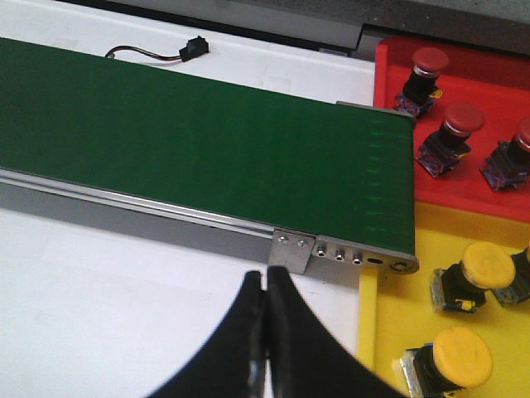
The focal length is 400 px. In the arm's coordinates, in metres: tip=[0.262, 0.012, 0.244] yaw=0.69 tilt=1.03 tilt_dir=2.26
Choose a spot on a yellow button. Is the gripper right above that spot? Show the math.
Yellow button: pixel (462, 356)
Going straight down, the gripper lands: below the picture
Error right in the picture ≈ 0.123 m
Error up in the picture ≈ 0.028 m
Picture right, in the arm's axes = (cos(yaw), sin(yaw)) = (cos(0.69), sin(0.69)) = (0.771, 0.637)
Picture up, in the arm's axes = (-sin(yaw), cos(yaw)) = (-0.637, 0.771)
Move = error right × picture right + error up × picture up = 0.123 × (0.771, 0.637) + 0.028 × (-0.637, 0.771) = (0.077, 0.100) m
Target = tip + move = (0.262, 0.012) + (0.077, 0.100) = (0.339, 0.112) m
Length of the move = √(0.077² + 0.100²) = 0.126 m
Lined up (within 0.02 m)? 0.126 ≥ 0.02, so no
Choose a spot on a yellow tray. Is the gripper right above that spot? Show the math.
Yellow tray: pixel (398, 319)
Going straight down, the gripper lands: below the picture
Error right in the picture ≈ 0.112 m
Error up in the picture ≈ 0.079 m
Picture right, in the arm's axes = (cos(yaw), sin(yaw)) = (cos(0.69), sin(0.69)) = (0.771, 0.637)
Picture up, in the arm's axes = (-sin(yaw), cos(yaw)) = (-0.637, 0.771)
Move = error right × picture right + error up × picture up = 0.112 × (0.771, 0.637) + 0.079 × (-0.637, 0.771) = (0.036, 0.132) m
Target = tip + move = (0.262, 0.012) + (0.036, 0.132) = (0.298, 0.144) m
Length of the move = √(0.036² + 0.132²) = 0.137 m
Lined up (within 0.02 m)? 0.137 ≥ 0.02, so no
